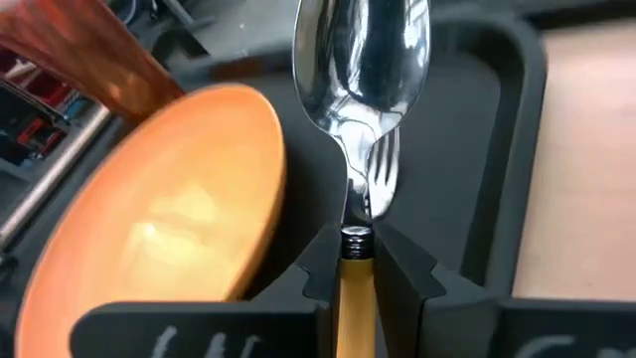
Prompt: What's the distance to the point at (458, 172) from the camera position?
(A) 6.6 cm
(B) 10.5 cm
(C) 16.8 cm
Response: C

Prompt: am i right that the spoon at pixel (360, 89) is further from camera than the point at (114, 125)
(A) No
(B) Yes
Response: A

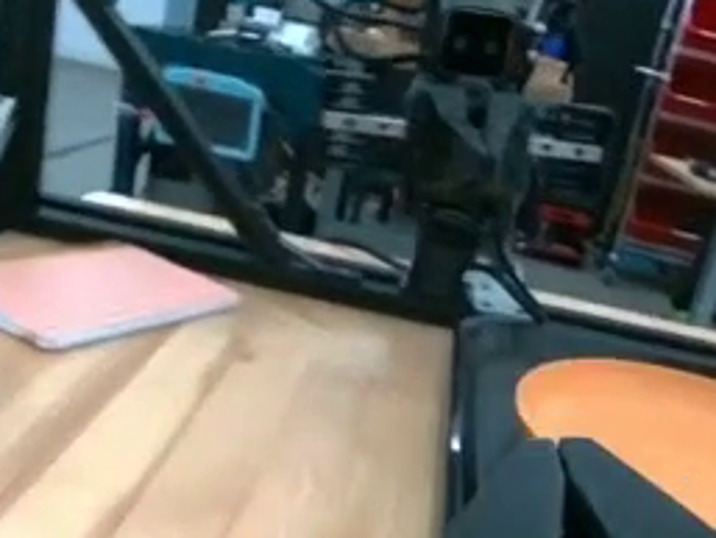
Prompt: What's the distance to the point at (650, 54) from the camera position?
(A) 230.5 cm
(B) 374.6 cm
Response: B

Prompt: am i right that the point at (642, 199) is further from camera than the point at (6, 263)
(A) No
(B) Yes
Response: B

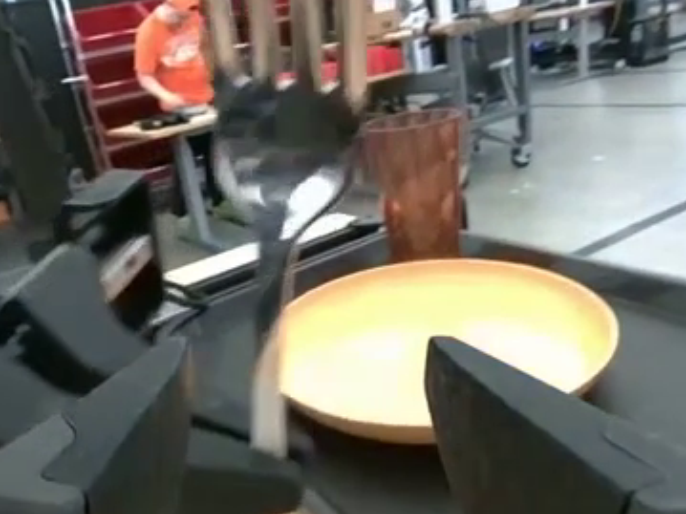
Prompt: What's the distance to the point at (21, 314) from the camera position?
(A) 7.8 cm
(B) 13.3 cm
(C) 22.8 cm
(D) 4.5 cm
Response: B

Prompt: am i right that the point at (471, 123) is further from camera than the point at (602, 207)
(A) Yes
(B) No
Response: A

